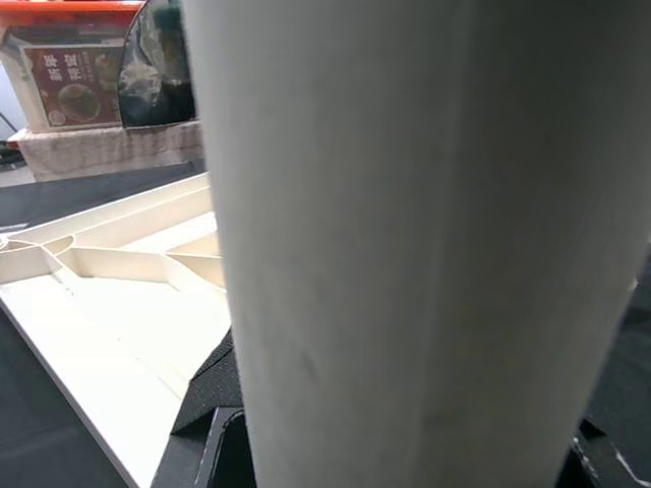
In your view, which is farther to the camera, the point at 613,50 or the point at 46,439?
the point at 46,439

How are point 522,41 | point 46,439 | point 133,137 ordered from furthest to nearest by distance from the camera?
1. point 133,137
2. point 46,439
3. point 522,41

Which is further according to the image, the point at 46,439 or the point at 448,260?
the point at 46,439

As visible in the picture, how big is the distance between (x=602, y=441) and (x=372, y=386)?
39 mm

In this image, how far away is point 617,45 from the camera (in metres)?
0.04

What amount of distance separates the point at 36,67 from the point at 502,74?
1.18 metres

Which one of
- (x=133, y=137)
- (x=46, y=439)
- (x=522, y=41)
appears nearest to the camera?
(x=522, y=41)

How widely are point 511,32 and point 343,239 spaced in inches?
1.09

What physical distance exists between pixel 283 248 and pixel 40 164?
45.27 inches

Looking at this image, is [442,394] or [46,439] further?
[46,439]

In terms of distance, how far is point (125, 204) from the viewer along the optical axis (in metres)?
0.47

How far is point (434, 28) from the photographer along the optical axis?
0.04 metres

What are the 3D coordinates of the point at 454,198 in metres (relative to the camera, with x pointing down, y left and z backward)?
(-0.004, -0.014, -0.046)

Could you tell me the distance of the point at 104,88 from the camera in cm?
100.2

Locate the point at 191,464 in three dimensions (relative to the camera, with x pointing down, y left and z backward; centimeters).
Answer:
(3.5, 2.1, -6.4)

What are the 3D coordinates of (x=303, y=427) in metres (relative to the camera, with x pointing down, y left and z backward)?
(0.027, 0.003, -0.058)

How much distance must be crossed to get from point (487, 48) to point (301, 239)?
29 millimetres

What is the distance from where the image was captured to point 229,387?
0.229 ft

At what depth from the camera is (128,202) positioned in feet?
1.54

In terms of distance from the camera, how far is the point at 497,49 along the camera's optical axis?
43 millimetres

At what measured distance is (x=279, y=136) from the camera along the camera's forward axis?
0.05m

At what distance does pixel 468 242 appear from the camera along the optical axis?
47 mm

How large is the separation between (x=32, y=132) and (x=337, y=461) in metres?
1.19
